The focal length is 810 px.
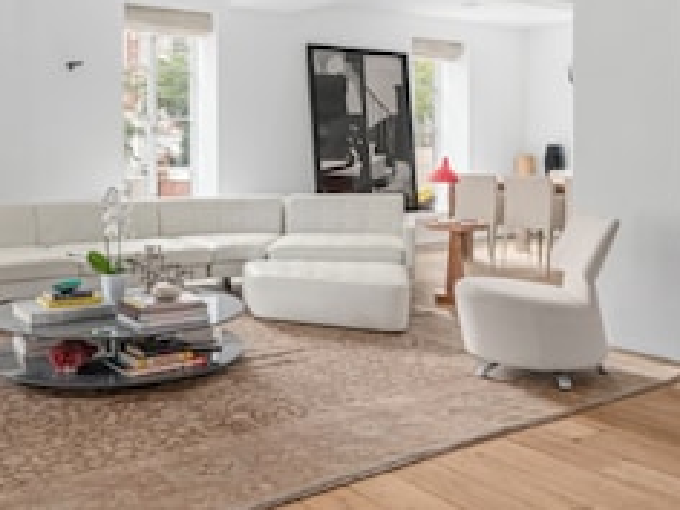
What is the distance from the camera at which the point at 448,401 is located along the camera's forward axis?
365 centimetres

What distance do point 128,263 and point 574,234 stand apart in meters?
2.57

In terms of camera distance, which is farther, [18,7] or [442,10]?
[442,10]

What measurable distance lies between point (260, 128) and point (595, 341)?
4892 millimetres

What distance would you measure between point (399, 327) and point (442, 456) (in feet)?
5.99

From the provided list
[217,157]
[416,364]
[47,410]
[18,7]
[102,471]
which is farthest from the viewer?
[217,157]

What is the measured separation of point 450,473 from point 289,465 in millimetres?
560

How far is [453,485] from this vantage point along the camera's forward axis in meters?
2.83

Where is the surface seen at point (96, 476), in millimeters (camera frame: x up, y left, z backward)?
(-737, 831, -2805)

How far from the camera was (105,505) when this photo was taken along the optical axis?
2.60 meters

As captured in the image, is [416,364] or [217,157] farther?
[217,157]

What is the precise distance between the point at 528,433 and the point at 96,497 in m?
1.66

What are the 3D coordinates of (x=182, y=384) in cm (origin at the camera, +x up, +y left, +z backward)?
(-59, 74, -384)

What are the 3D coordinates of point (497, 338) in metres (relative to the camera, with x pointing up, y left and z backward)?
(-0.37, -0.73, -3.92)

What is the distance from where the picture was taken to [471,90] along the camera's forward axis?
9876 millimetres

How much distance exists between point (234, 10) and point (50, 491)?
19.5ft

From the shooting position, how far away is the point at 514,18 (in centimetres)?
956

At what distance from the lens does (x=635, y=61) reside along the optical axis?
13.9 ft

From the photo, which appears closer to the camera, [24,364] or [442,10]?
[24,364]

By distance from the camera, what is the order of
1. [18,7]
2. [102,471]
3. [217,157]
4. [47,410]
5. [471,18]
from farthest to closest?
1. [471,18]
2. [217,157]
3. [18,7]
4. [47,410]
5. [102,471]

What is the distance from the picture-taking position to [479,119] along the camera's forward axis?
32.8 ft

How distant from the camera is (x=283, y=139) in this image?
8.21 m

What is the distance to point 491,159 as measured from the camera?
10161 millimetres
